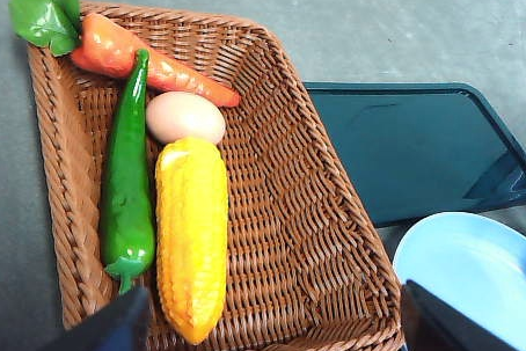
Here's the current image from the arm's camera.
Prompt: Someone directly in front of the camera, looking back at it, wants to face the plate at (499, 292). Should they turn left or right?
Response: left

Prompt: Should a person facing the camera turn left to look at the plate at (499, 292)?
Response: yes

